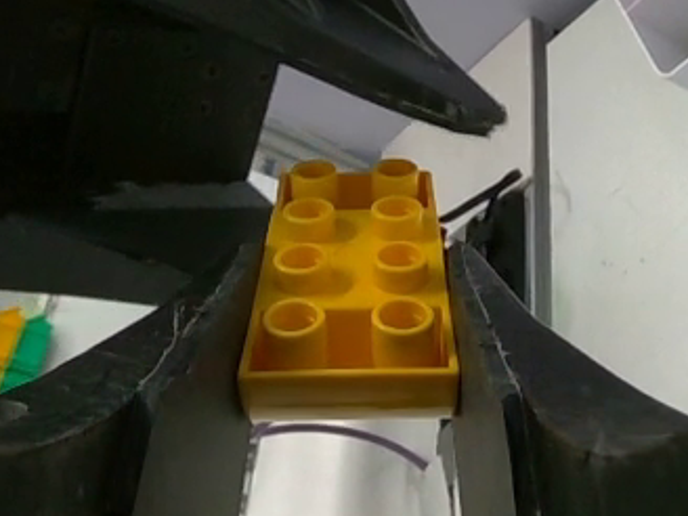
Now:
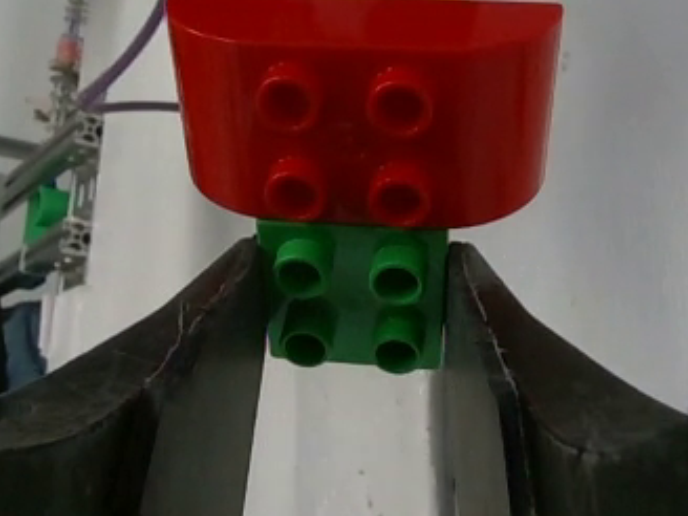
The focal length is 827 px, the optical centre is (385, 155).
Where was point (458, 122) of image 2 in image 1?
moved
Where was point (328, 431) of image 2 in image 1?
out of view
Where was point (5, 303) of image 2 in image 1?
out of view
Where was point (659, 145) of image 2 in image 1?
out of view
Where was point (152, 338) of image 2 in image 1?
on the gripper
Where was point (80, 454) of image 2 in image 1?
on the gripper
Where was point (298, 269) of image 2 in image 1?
moved
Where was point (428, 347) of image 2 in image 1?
moved
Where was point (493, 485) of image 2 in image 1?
on the gripper
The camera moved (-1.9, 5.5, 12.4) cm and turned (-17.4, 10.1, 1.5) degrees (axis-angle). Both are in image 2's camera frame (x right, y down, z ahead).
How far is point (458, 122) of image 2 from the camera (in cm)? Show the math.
Same point in image 1: it moved, so can't triangulate
Depth by eye ≈ 11.8 cm
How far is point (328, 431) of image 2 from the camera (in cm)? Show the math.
Same point in image 1: out of view, so can't triangulate
Depth by eye ≈ 46.6 cm
